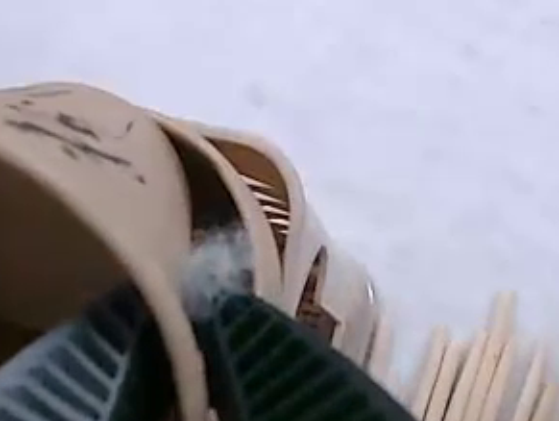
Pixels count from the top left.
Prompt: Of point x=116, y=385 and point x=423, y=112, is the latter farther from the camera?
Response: Yep.

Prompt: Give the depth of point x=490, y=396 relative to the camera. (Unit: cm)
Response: 31.8 cm.

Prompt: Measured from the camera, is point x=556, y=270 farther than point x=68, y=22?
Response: Nope.

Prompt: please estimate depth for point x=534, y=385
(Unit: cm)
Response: 31.5 cm.

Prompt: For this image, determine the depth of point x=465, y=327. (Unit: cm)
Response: 32.4 cm.

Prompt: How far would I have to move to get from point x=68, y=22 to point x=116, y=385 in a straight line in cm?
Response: 30.1 cm.

